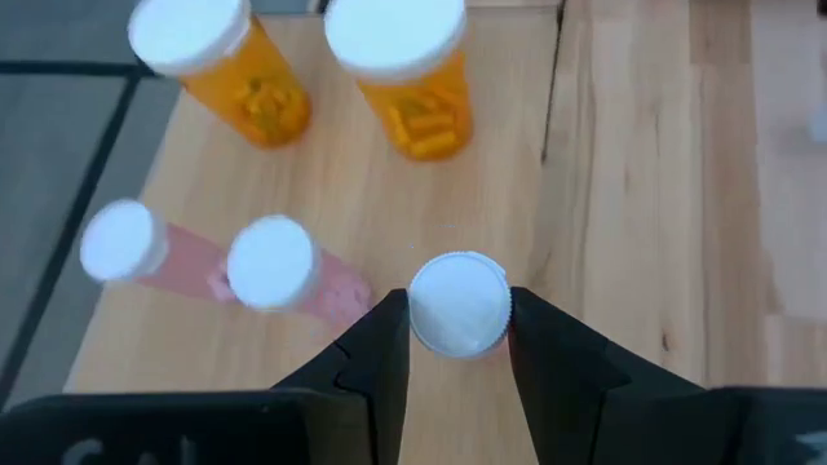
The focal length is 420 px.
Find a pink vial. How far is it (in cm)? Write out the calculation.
Location: (288, 277)
Edges: (271, 310), (322, 248)
Apparent size = √((322 − 271)² + (310 − 248)²) = 80 px
True size ≈ 2.2 cm
Distance = focal length × true size / apparent size = 420 × 2.2 / 80 = 11.6 cm
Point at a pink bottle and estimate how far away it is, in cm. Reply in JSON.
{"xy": [142, 251], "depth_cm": 12.7}
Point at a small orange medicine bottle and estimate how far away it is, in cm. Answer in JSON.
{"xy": [394, 38], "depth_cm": 12.7}
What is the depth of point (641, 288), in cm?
28.7
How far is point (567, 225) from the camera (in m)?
0.31
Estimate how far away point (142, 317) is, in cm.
18.9
